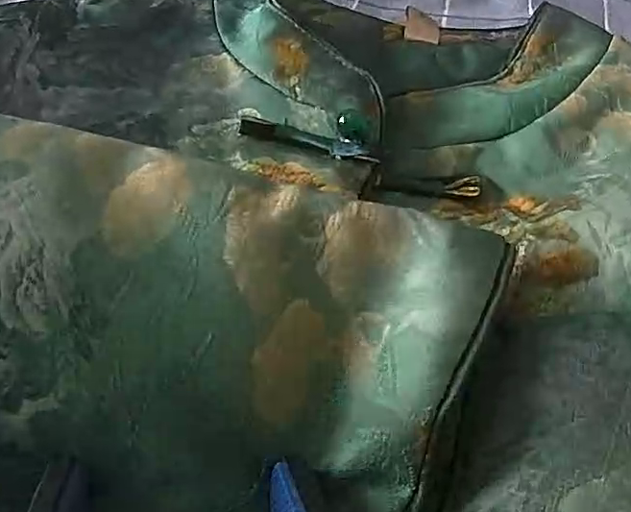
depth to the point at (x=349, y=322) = 5.0 in.
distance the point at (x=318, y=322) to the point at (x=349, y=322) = 0.3 in.
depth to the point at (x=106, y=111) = 7.8 in.
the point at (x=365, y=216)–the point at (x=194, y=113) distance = 3.5 in.
